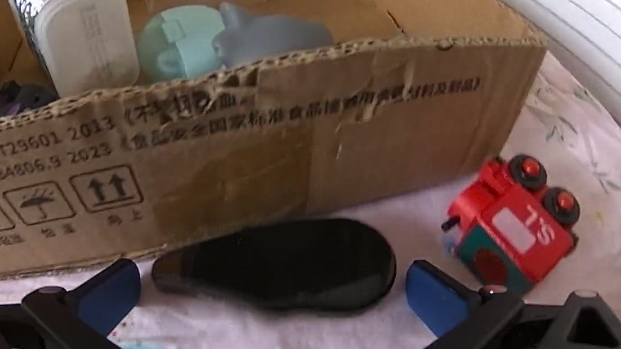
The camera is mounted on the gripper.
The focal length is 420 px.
**Question:** If the red toy train were knocked straight sideways toward the farther of the photo's left and right edges, which edge would it head for, right or left?
**Answer:** Left

**Question:** Suppose the picture is drawn on a screen starting at its top row. Which shows up first, the white bottle seen at x=70, y=11 or the red toy train?
**Answer:** The white bottle

**Question:** To move the view from the white bottle seen at x=70, y=11 over to the red toy train, should the frame pan right or left?
**Answer:** Right

**Question:** If a banner gradually covered the image from the bottom up, which of the white bottle seen at x=70, y=11 or the red toy train would be hidden first?
**Answer:** The red toy train

